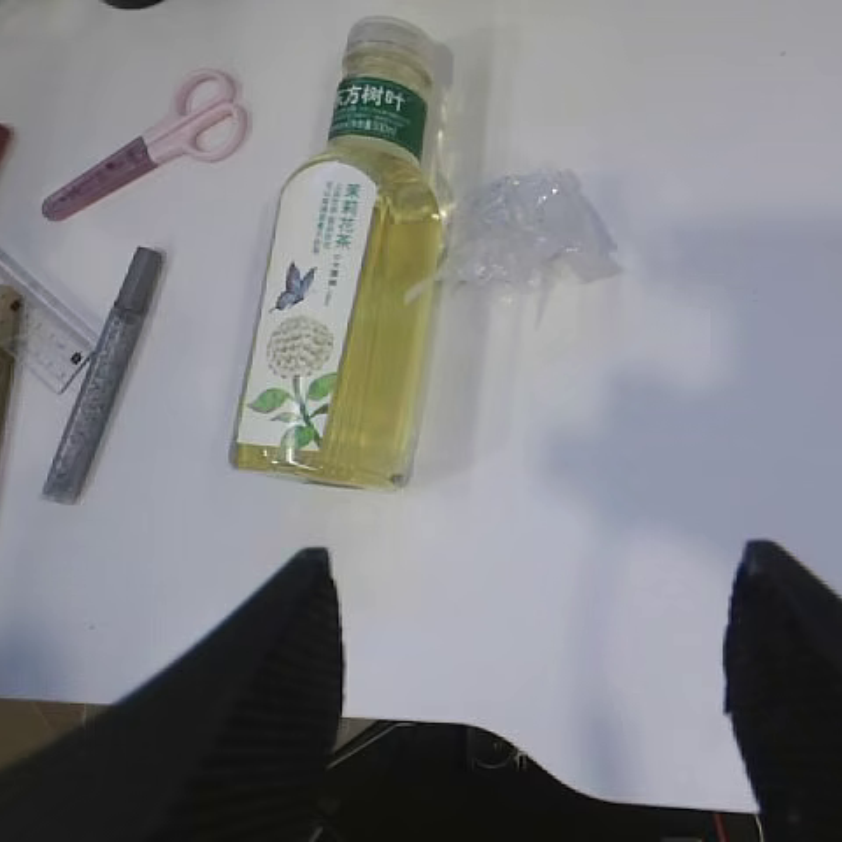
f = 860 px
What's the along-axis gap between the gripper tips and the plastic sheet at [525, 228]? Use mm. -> Roughly 241 mm.
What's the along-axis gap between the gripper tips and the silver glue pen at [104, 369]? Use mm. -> Roughly 295 mm.
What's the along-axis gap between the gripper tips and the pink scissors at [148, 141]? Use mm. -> Roughly 371 mm.
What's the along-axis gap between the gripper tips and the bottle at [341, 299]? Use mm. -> Roughly 222 mm.
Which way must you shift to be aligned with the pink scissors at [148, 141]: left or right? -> Left.
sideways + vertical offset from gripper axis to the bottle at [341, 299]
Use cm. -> 7 cm to the left, 3 cm down.
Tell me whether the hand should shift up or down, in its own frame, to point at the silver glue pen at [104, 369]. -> Down.
